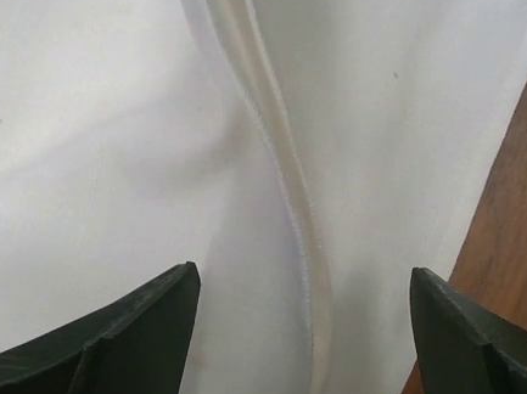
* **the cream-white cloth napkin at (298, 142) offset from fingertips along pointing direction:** 6 cm.
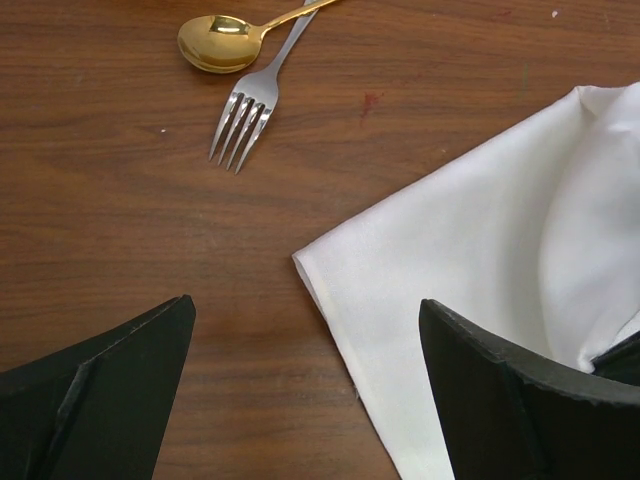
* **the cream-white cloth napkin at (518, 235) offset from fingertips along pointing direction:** 11 cm.
